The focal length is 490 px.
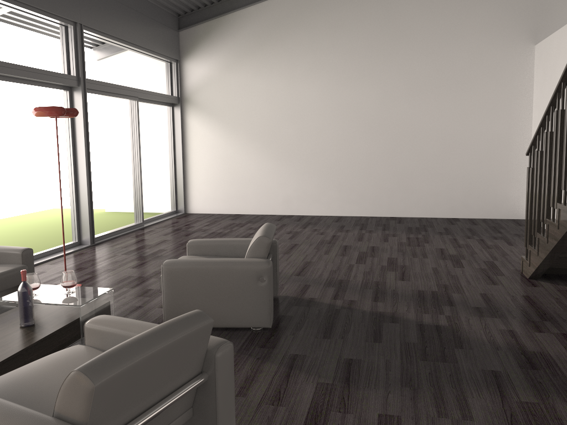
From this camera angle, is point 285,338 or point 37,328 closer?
point 37,328

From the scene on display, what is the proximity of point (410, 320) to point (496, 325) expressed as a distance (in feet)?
2.09

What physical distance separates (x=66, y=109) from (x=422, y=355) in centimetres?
388

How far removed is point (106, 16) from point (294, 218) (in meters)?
4.62

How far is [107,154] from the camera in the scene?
34.0 feet

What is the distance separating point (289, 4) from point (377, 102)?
8.13 feet

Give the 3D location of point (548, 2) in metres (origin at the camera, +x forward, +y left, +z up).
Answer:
(8.26, -4.46, 3.22)

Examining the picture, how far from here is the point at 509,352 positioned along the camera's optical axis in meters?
3.28

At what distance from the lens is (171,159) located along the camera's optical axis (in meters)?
9.90

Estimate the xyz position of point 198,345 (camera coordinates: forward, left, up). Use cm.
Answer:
(205, 35, -63)

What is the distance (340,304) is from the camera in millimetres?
4297

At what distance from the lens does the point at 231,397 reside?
2.22 metres

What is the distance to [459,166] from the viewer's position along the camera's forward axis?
8.84 meters

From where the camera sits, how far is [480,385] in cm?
284

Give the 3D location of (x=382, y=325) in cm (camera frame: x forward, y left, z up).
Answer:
(380, -77, -102)

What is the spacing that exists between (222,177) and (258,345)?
261 inches

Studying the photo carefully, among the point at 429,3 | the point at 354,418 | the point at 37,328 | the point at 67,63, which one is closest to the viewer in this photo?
the point at 354,418

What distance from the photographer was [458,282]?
16.1 feet

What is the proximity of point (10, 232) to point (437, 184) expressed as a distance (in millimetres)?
7440

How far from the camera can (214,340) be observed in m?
2.20

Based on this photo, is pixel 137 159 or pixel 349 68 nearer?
pixel 137 159

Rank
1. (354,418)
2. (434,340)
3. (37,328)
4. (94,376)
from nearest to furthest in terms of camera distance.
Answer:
(94,376), (354,418), (37,328), (434,340)

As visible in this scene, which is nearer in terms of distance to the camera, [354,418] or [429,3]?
[354,418]
